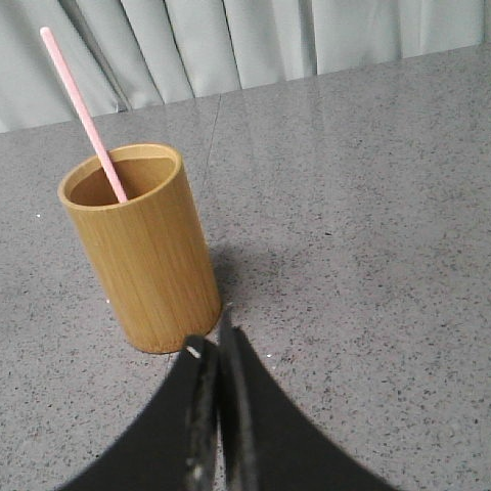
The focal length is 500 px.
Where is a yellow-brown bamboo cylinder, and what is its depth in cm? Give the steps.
Location: (143, 247)
Edges: (96, 271), (200, 222)
Size in the image = √((200 − 96)² + (271 − 222)²) = 115 px
Physical size ≈ 7.6 cm
Depth = focal length × physical size / size in the image = 500 × 7.6 / 115 = 33.0 cm
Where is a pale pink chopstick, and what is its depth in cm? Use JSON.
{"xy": [84, 114], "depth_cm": 33.7}
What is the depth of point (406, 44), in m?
0.685
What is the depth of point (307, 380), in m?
0.324
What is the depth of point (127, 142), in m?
0.679
